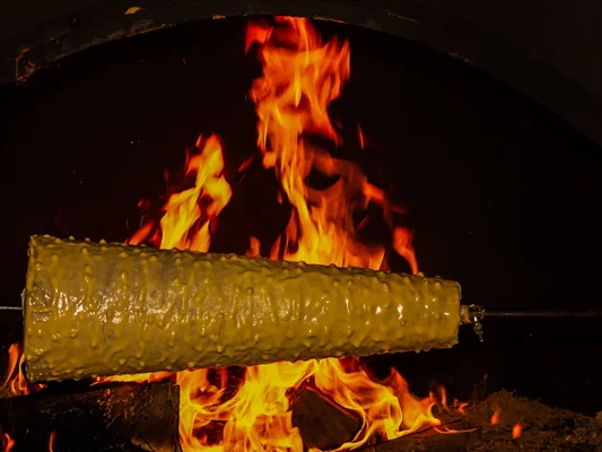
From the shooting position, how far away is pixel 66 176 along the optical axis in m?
2.42

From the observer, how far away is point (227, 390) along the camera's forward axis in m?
2.97

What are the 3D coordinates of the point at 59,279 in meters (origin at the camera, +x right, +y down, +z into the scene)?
(-0.57, 0.13, 1.37)

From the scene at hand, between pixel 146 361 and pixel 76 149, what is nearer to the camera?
pixel 146 361

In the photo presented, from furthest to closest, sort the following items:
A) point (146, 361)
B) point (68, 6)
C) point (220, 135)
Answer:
point (220, 135)
point (68, 6)
point (146, 361)

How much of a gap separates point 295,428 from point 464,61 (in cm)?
184

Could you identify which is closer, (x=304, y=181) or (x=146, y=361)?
(x=146, y=361)

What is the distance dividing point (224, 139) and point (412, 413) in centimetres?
172

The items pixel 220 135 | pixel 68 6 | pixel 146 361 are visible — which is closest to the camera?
pixel 146 361

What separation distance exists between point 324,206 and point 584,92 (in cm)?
119

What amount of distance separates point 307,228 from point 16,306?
141 cm

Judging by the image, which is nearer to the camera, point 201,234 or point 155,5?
point 155,5

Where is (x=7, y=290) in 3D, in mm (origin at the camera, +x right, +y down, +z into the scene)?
(-1246, 275, 2470)

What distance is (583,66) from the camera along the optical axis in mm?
2327

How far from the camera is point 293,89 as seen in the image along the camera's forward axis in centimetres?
253

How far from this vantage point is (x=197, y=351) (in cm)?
149

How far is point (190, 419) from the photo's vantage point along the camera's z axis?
9.17ft

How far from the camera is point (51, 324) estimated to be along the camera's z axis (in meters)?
1.36

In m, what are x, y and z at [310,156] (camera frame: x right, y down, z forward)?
(0.04, -0.32, 2.69)

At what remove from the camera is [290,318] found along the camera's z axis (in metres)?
1.53

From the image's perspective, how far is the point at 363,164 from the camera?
2.73 m

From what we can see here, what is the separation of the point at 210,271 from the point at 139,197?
1.19 m

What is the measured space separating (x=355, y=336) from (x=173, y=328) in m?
0.49
